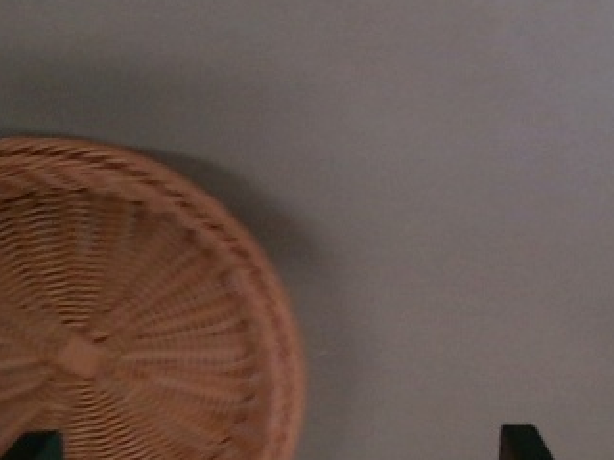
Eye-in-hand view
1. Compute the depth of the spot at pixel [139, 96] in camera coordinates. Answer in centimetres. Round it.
About 48 cm from the camera.
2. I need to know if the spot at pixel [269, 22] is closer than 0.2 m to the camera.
No.
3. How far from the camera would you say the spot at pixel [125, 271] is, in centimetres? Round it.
About 49 cm from the camera.
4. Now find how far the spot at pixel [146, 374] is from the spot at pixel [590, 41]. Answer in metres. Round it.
Around 0.36 m, point to point.
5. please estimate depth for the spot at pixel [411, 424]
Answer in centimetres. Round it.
Around 51 cm.
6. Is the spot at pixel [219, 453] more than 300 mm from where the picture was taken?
Yes.
